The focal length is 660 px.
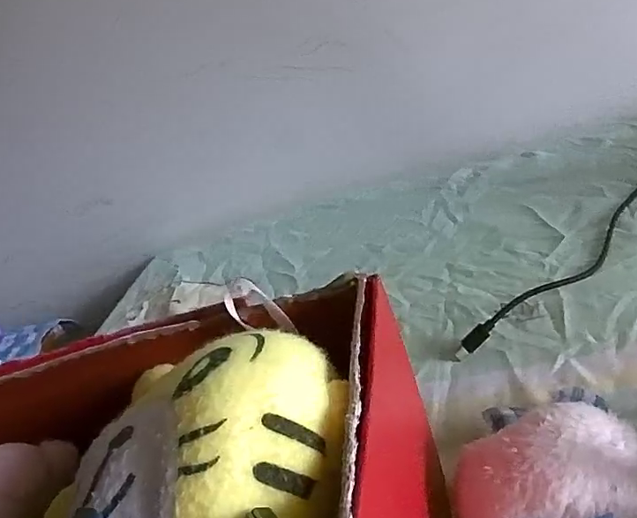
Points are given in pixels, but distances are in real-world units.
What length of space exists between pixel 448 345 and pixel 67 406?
0.218m

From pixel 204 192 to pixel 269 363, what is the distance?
0.501 meters

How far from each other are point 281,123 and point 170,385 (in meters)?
0.454

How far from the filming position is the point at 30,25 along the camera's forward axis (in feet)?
1.916

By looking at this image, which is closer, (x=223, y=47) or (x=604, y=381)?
(x=604, y=381)

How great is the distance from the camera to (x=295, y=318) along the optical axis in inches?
9.11

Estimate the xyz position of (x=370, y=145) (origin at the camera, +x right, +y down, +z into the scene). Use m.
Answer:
(0.049, -0.104, 0.595)

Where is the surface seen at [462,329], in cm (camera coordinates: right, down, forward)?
(8.7, 4.0, 38.8)

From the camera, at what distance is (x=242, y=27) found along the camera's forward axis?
559mm

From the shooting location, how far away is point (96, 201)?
26.88 inches

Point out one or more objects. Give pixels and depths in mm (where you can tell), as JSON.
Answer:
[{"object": "yellow tiger plush", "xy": [239, 426], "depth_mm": 155}, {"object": "red cardboard box", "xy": [397, 445]}, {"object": "pink plush", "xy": [558, 486], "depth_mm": 194}, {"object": "beige-pink bear", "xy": [2, 486], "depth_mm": 227}, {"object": "pale green sheet", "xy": [441, 230], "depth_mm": 500}, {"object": "black cable", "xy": [610, 231]}]

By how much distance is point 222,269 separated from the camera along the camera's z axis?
589 mm

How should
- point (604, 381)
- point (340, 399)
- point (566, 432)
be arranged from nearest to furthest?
point (340, 399)
point (566, 432)
point (604, 381)

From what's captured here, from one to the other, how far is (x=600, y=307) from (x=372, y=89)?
0.971 feet

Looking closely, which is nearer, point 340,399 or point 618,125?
point 340,399

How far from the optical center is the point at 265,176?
63.0 centimetres

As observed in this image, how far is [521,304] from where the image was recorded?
38.5 cm

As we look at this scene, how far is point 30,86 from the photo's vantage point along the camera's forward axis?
0.622 meters
